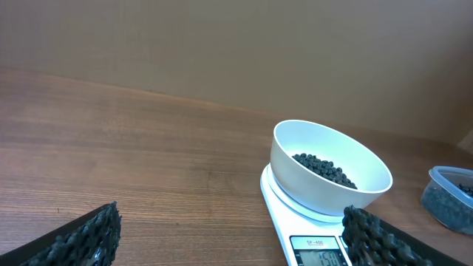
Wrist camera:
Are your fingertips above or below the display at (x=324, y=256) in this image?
In the image, the fingertips are above the display at (x=324, y=256).
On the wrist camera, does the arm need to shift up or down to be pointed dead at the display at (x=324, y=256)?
Go down to aim at the display at (x=324, y=256).
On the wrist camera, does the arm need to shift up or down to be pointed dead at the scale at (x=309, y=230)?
Go down to aim at the scale.
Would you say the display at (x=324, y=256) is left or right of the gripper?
Hmm, right.
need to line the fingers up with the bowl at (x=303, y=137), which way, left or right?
For the bowl at (x=303, y=137), it's right.
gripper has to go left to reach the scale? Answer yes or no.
no
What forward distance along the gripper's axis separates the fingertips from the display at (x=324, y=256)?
About 11.7 cm along the axis.
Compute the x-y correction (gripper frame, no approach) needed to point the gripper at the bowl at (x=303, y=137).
It's 11.1 cm right and 11.2 cm down in the gripper's frame.
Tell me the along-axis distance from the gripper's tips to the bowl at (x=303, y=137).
Around 29.2 cm forward.
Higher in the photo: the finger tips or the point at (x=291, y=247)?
The finger tips are higher in the photo.
